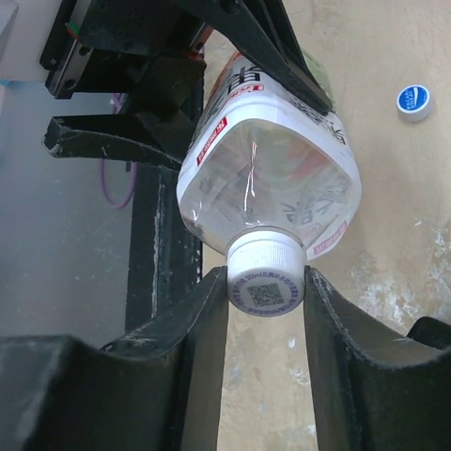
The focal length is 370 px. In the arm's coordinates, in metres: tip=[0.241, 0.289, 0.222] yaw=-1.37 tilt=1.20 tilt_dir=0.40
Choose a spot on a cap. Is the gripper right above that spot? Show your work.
Cap: pixel (266, 258)
Spot straight below the gripper: (267, 275)
Offset right in the picture ≈ 0.010 m
Offset up in the picture ≈ 0.002 m
Picture right, in the arm's axes = (cos(yaw), sin(yaw)) = (cos(-1.37), sin(-1.37)) = (0.199, -0.980)
Picture up, in the arm's axes = (-sin(yaw), cos(yaw)) = (0.980, 0.199)
Move = offset right × picture right + offset up × picture up = 0.010 × (0.199, -0.980) + 0.002 × (0.980, 0.199) = (0.004, -0.009) m
Target = tip + move = (0.241, 0.289) + (0.004, -0.009) = (0.245, 0.280) m
Distance to move = √(0.004² + (-0.009)²) = 0.010 m
Lined up (within 0.02 m)? 0.010 < 0.02, so yes
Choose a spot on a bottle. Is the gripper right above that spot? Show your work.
Bottle: pixel (270, 185)
Spot straight below the gripper: (267, 275)
Offset right in the picture ≈ 0.004 m
Offset up in the picture ≈ 0.035 m
Picture right, in the arm's axes = (cos(yaw), sin(yaw)) = (cos(-1.37), sin(-1.37)) = (0.199, -0.980)
Picture up, in the arm's axes = (-sin(yaw), cos(yaw)) = (0.980, 0.199)
Move = offset right × picture right + offset up × picture up = 0.004 × (0.199, -0.980) + 0.035 × (0.980, 0.199) = (0.035, 0.003) m
Target = tip + move = (0.241, 0.289) + (0.035, 0.003) = (0.276, 0.292) m
Distance to move = √(0.035² + 0.003²) = 0.035 m
Lined up (within 0.02 m)? 0.035 ≥ 0.02, so no
